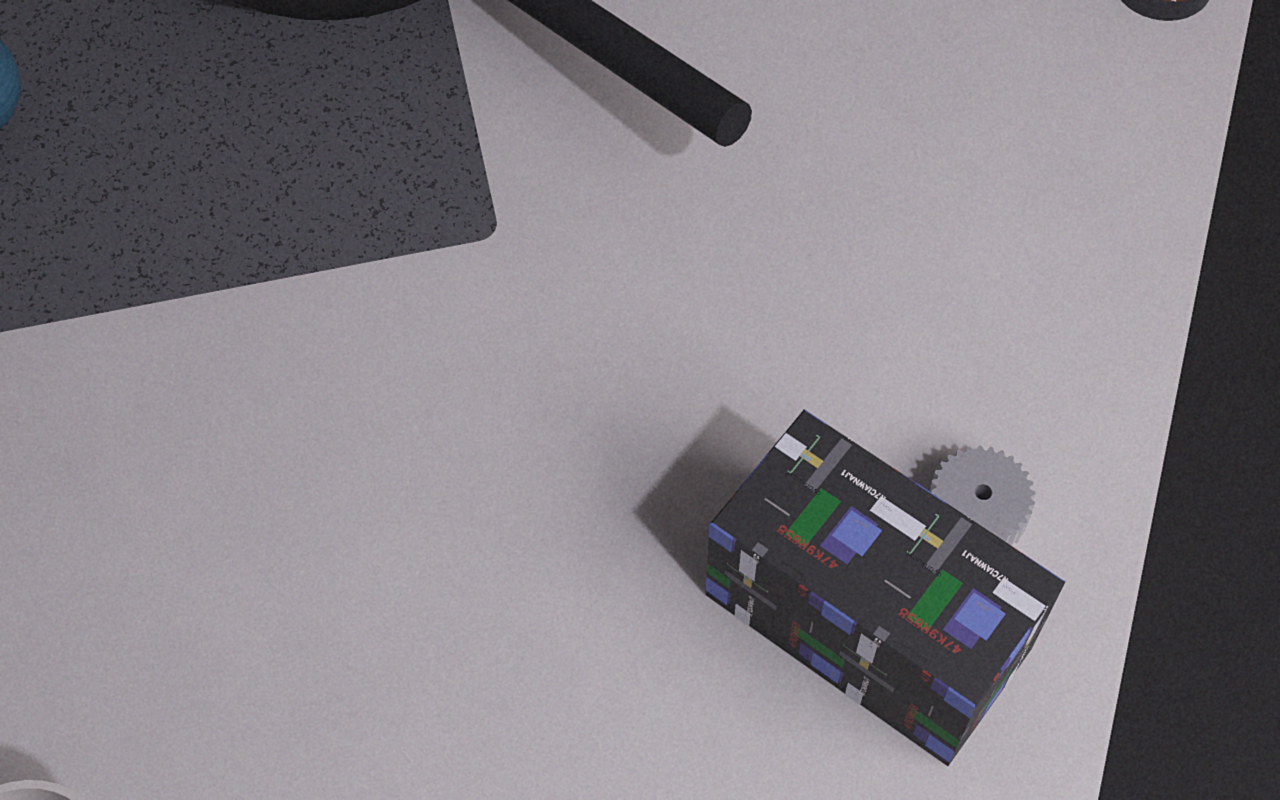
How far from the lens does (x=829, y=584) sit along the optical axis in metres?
0.71

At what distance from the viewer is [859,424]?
0.83m

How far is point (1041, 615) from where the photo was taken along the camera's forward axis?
70.9 cm

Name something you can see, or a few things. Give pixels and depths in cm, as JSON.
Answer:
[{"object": "box", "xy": [877, 585], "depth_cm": 71.4}]

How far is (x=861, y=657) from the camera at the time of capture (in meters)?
0.73

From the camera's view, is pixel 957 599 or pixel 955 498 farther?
pixel 955 498

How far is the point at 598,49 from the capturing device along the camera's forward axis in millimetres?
856

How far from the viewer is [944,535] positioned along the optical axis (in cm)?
72.4

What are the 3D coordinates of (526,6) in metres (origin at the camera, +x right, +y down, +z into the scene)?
(-0.053, -0.183, 0.884)

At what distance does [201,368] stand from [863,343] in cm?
29.5

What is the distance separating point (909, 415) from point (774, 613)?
127 millimetres

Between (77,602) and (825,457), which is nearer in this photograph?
(825,457)

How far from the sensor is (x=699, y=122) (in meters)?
0.82

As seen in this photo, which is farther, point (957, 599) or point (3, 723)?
point (3, 723)

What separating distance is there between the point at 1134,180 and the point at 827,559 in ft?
0.93

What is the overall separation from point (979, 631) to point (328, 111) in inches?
16.13

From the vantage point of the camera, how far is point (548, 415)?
0.83 m

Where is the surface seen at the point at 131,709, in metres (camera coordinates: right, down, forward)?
(-0.207, 0.126, 0.773)
